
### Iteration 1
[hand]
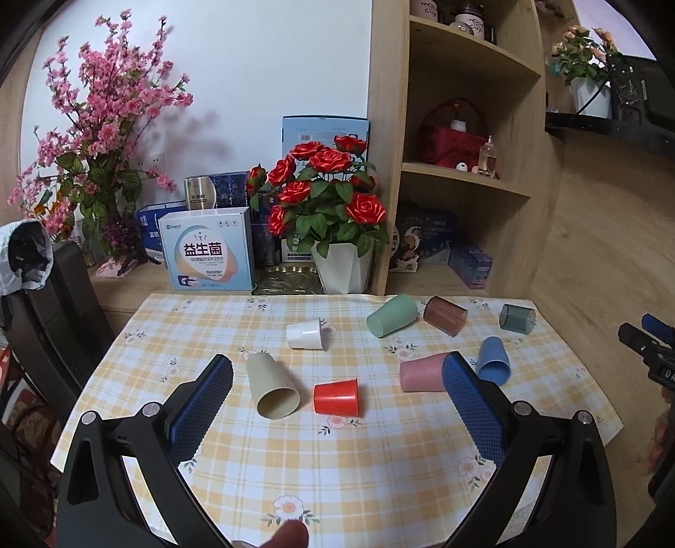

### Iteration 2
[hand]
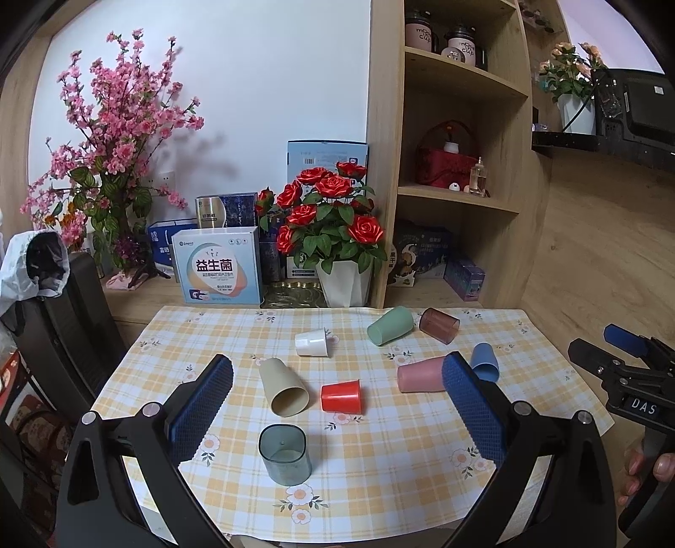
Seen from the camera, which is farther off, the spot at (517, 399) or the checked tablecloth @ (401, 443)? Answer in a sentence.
The spot at (517, 399) is further away.
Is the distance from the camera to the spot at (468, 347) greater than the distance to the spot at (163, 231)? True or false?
false
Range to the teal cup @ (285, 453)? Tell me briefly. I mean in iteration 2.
13.1 inches from the camera.
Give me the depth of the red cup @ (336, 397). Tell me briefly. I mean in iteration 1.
Somewhere near 13.9 inches.
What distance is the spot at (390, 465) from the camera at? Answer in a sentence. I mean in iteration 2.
I'd say 12.8 inches.
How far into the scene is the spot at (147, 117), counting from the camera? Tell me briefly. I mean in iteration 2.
21.0 inches, roughly.
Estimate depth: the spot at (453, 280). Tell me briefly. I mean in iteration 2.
Around 36.9 inches.
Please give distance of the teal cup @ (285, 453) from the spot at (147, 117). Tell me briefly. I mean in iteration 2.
Close to 37.7 inches.
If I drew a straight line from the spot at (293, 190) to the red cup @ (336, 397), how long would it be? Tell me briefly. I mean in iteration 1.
About 14.7 inches apart.
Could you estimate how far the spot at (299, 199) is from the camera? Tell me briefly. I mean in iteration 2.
Looks like 23.0 inches.
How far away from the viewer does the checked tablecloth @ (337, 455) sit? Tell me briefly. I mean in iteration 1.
About 12.4 inches from the camera.
